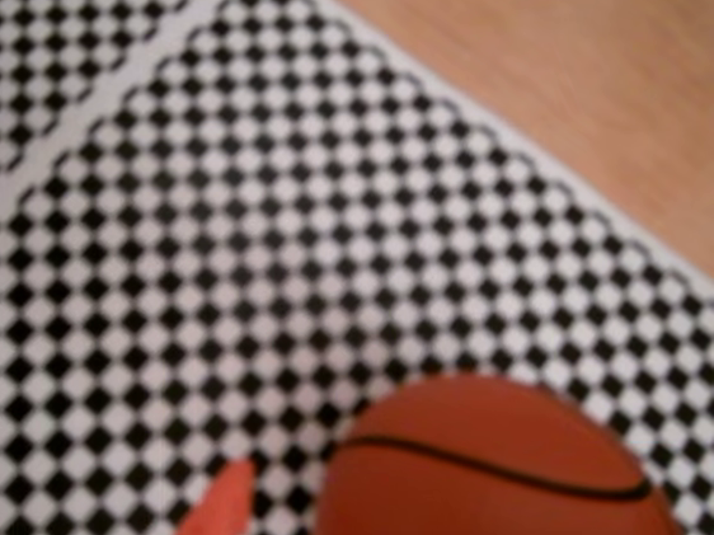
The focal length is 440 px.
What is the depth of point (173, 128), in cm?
12.7
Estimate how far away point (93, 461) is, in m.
0.110
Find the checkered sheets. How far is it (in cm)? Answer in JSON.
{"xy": [156, 234], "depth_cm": 12.2}
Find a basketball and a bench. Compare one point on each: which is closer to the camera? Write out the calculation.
Basketball: at (498, 479), depth: about 6.0 cm
Bench: at (562, 67), depth: about 13.9 cm
Compare the depths: 6.0 < 13.9
Closer to the camera: basketball
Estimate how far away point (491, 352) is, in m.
0.122
